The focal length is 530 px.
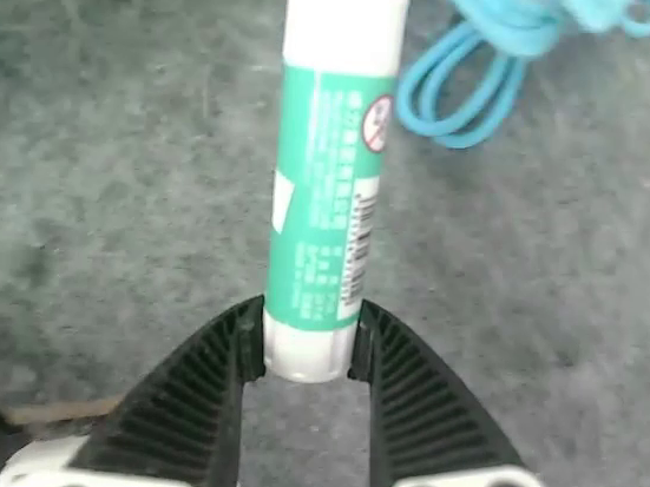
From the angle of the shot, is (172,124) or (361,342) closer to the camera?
(361,342)

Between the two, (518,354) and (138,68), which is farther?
(518,354)

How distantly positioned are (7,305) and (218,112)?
0.11 m

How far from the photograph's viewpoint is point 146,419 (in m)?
0.09

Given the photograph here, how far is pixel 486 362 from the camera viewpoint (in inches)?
9.33

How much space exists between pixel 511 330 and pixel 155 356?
0.15 m

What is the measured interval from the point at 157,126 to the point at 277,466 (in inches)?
5.82

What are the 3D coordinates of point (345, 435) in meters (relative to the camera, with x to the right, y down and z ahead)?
(0.009, 0.083, 0.233)

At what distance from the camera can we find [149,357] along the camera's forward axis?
21.7 cm

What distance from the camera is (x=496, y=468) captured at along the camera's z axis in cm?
8.0

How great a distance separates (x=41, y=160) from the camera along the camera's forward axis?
20.0 centimetres

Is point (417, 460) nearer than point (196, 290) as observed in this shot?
Yes

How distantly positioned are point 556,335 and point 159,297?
174mm

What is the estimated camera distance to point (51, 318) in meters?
0.21

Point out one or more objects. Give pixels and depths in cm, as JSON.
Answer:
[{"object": "green-and-white glue stick", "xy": [333, 149], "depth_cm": 9.6}]

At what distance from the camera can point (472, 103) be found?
21.1cm

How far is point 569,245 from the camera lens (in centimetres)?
23.5

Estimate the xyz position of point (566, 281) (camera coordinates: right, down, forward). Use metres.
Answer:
(0.109, 0.017, 0.238)
